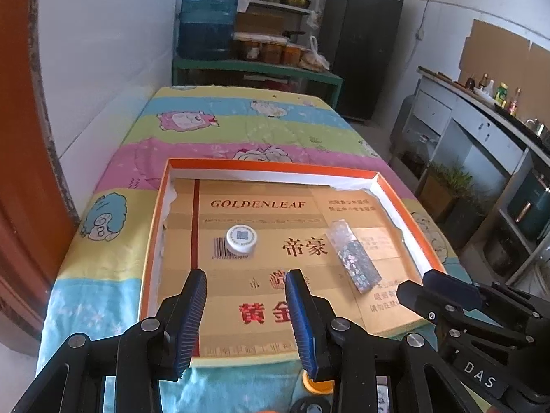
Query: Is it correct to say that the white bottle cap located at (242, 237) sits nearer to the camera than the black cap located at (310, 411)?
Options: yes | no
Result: no
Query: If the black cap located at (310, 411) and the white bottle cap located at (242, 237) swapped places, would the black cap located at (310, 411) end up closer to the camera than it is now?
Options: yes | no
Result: no
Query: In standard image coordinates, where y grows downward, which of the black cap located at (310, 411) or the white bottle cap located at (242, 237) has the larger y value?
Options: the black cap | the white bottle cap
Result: the black cap
